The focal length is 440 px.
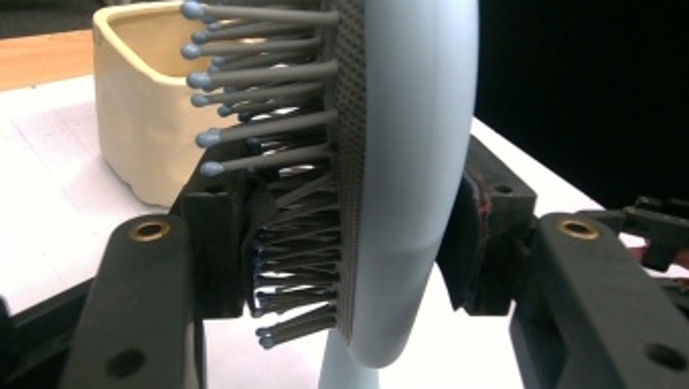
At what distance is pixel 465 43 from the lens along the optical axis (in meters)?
0.066

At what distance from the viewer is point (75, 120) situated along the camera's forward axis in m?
0.322

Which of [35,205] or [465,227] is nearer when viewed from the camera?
[465,227]

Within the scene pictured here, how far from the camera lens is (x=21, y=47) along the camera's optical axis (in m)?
0.382

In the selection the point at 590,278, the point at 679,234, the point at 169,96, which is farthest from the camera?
the point at 679,234

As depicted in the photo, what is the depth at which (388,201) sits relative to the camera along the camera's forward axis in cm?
7.6

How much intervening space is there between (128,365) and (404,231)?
1.89 inches

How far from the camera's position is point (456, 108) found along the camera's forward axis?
0.227 ft

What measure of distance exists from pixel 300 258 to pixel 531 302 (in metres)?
0.045

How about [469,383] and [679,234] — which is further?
[679,234]

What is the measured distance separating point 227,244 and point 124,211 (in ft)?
0.778

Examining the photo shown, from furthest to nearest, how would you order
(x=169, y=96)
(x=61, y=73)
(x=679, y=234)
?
(x=61, y=73), (x=679, y=234), (x=169, y=96)

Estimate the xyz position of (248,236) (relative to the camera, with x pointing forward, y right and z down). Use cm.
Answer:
(8.6, -1.9, 0.8)

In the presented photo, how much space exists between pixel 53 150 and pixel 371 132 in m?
0.309

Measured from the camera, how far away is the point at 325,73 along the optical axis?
0.250 ft

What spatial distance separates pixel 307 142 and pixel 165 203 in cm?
22.8

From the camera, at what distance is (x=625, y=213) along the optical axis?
1.148ft

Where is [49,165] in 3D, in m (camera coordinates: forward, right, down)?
(0.288, -0.202, -0.020)

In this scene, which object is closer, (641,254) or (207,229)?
(207,229)

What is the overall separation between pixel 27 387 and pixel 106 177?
0.268 metres

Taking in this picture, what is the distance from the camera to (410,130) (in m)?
0.069

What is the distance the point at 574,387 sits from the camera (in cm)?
6.4

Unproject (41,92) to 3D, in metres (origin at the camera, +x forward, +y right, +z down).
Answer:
(0.328, -0.238, -0.080)
